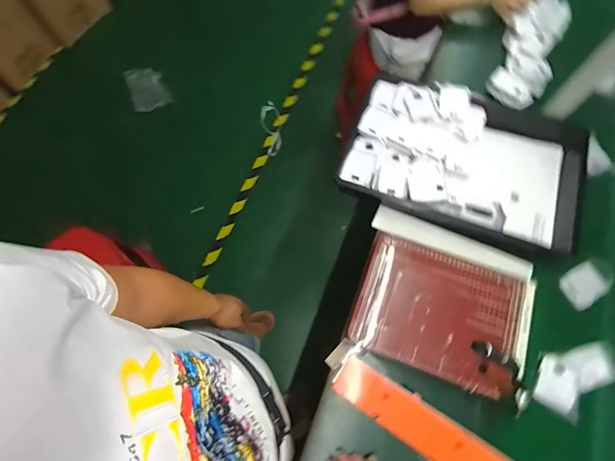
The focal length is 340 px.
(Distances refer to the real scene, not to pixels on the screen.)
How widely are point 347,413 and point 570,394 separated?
45.1cm

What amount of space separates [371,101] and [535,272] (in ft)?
1.88

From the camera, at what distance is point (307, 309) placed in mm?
1559

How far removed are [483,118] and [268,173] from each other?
1082 mm

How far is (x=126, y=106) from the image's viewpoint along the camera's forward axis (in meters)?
1.95

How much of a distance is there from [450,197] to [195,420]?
733mm

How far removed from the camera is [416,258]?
746mm

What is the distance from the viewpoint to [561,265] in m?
0.78

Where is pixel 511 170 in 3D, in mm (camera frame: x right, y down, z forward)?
(521, -153, 868)

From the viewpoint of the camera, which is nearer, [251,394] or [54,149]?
[251,394]

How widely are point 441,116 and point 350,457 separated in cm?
79.8

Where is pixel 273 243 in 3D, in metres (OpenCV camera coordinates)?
(-0.162, 0.060, 1.635)

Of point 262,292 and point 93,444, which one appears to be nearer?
point 93,444

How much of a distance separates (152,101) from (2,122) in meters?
0.75

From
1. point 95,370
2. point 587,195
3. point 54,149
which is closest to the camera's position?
point 95,370

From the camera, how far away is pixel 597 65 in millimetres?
727

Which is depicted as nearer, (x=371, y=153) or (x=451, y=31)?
(x=371, y=153)

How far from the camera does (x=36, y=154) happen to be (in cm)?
184.9

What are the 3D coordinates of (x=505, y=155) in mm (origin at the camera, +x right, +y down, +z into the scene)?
(511, -193, 880)

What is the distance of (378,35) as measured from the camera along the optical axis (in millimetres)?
1225

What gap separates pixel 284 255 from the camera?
160.9 cm

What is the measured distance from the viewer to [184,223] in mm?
1634

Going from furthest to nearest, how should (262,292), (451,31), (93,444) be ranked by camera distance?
(262,292)
(451,31)
(93,444)
